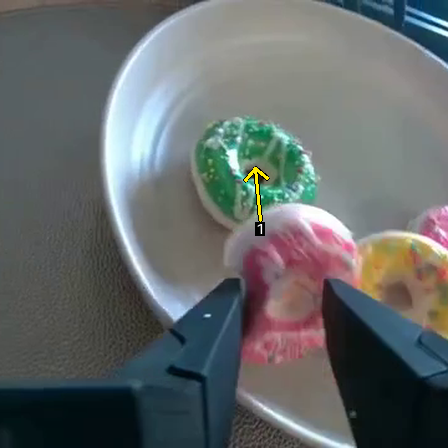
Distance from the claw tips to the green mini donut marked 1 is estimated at 7 cm.
